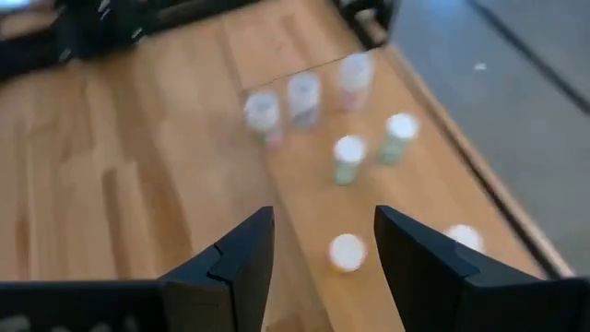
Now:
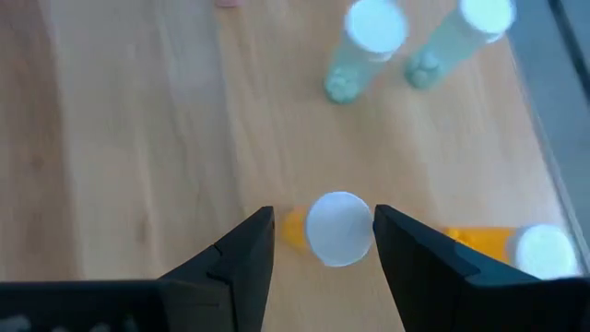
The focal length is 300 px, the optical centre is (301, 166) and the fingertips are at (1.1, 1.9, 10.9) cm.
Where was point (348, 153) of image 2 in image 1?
[355, 211]
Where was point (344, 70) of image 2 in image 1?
[341, 169]
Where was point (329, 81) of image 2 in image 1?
[335, 175]
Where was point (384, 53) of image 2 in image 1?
[357, 158]
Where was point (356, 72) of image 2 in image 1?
[348, 169]
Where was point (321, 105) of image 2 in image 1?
[334, 189]
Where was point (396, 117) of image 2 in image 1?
[380, 184]
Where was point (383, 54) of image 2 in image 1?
[357, 161]
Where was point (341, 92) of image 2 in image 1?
[343, 180]
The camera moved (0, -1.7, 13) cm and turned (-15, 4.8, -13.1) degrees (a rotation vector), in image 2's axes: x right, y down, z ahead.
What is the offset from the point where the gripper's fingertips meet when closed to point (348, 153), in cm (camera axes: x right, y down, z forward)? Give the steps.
In image 1: (355, 211)
Lens distortion: small, but the shift is too small to rely on once the turn is undone
Depth: about 17.6 cm
Right of the camera = (x - centre x) * depth / focal length = (348 - 301) * 17.6 / 300 = 2.8 cm
Down from the camera = (y - centre y) * depth / focal length = (153 - 166) * 17.6 / 300 = -0.8 cm
Offset = (right, down, depth) - fingertips = (2.8, -0.8, 17.6) - (1.1, 1.9, 10.9) = (1.7, -2.7, 6.7) cm
Between the fingers? no
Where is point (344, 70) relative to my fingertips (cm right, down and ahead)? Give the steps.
In image 1: (341, 169)
Lens distortion: small
Corrected for the turn = (341, 169) rotated by (15, -4.8, 13.1) degrees = (324, 96)
Parallax in y = 96 - 70 = 26 px
Pixels from centre = 96 - 166 = -70 px
Depth = (focal length * move down - pixels from centre * move ahead) / parallax = (300 * (-1.7) - (-70) * 13) / 26 = (-510 - (-910)) / 26 = 400 / 26 = 15.4 cm
Right of the camera = (x - centre x) * depth / focal length = (344 - 301) * 15.4 / 300 = 2.2 cm
Down from the camera = (y - centre y) * depth / focal length = (70 - 166) * 15.4 / 300 = -4.9 cm
Offset = (right, down, depth) - fingertips = (2.2, -4.9, 15.4) - (1.1, 1.9, 10.9) = (1.1, -6.8, 4.5) cm
Between the fingers? no
